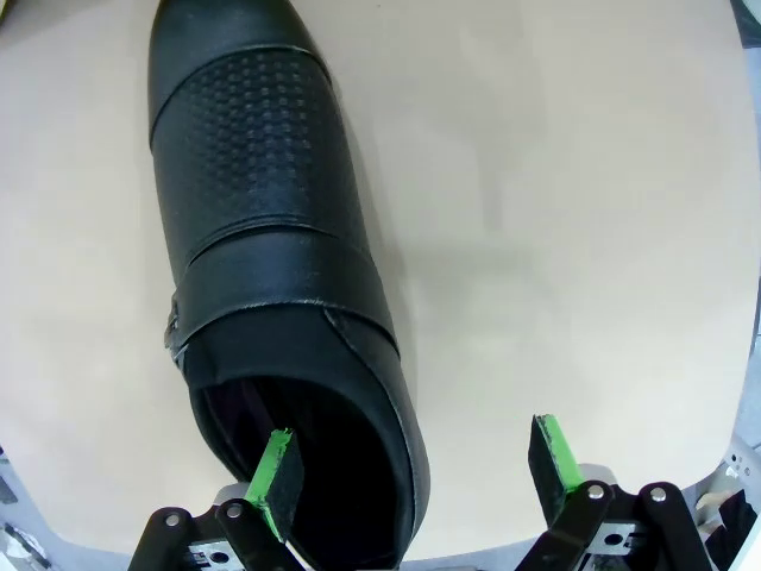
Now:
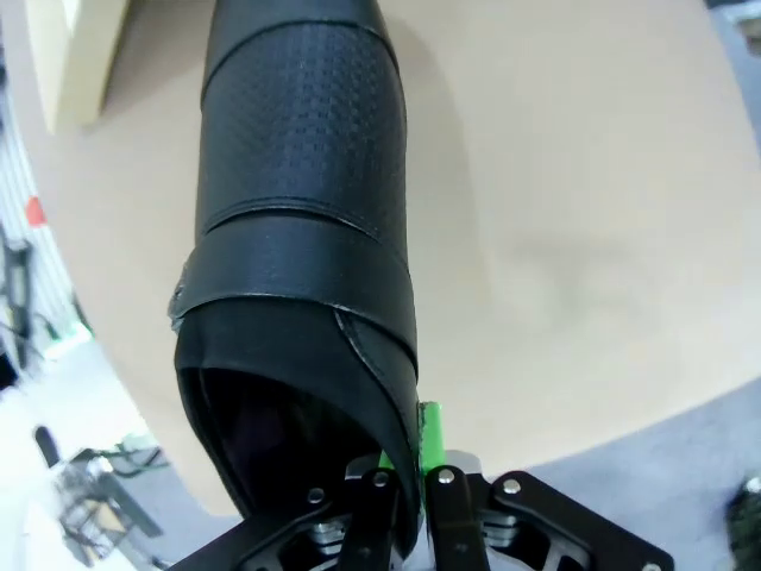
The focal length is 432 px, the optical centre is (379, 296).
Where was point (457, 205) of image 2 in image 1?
[423, 258]
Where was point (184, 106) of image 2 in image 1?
[93, 43]
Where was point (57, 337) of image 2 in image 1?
out of view
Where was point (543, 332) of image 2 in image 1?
[490, 426]
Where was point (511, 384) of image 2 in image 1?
[438, 476]
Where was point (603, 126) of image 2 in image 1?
[624, 201]
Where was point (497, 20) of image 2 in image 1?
[537, 34]
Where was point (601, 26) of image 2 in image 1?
[652, 82]
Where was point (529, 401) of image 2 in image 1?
[454, 495]
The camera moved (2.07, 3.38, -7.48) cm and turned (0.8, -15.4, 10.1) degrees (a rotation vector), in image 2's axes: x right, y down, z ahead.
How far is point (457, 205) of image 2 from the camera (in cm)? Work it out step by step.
In image 1: (423, 258)
Lens distortion: small
Without the rotation = (423, 258) rotated by (-0.8, 15.4, -10.1) degrees = (538, 244)
Disparity in x = 538 - 457 = 81 px
Pixels from centre = 538 - 379 = 159 px
Depth = (focal length * move right - pixels from centre * move ahead) / disparity = (432 * 2.07 - 159 * (-7.48)) / 81 = (894.24 - (-1189.32)) / 81 = 2083.56 / 81 = 25.7 cm
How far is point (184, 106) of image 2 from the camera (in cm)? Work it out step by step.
In image 1: (93, 43)
Lens distortion: too large to triangulate
Depth by eye ~ 28.1 cm
